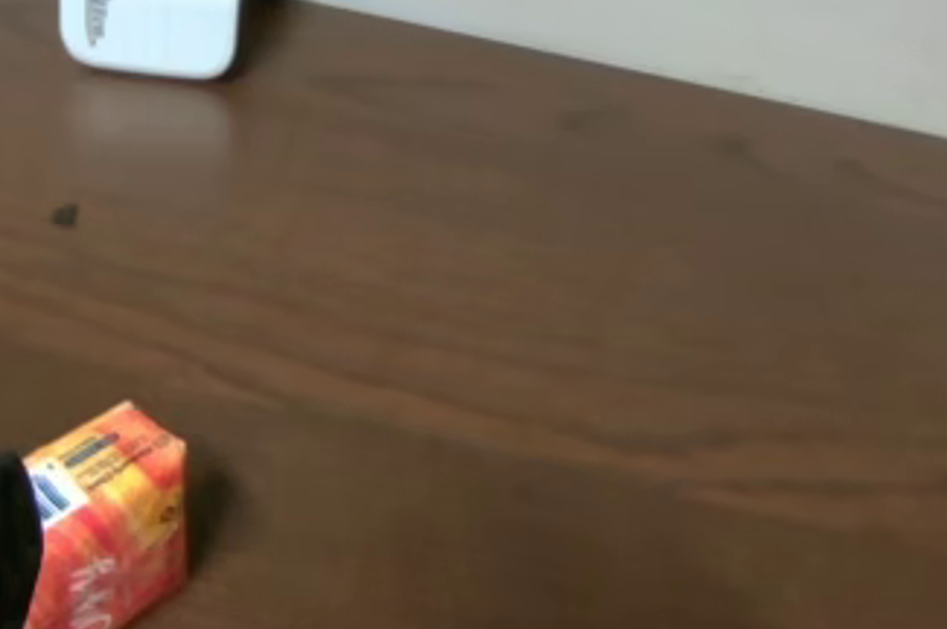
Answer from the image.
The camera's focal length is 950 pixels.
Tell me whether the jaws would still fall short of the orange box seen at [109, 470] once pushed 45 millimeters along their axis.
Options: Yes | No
Yes
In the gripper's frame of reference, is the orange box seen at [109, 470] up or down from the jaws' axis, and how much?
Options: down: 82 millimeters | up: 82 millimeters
down: 82 millimeters
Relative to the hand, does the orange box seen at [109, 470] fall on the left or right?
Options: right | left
left
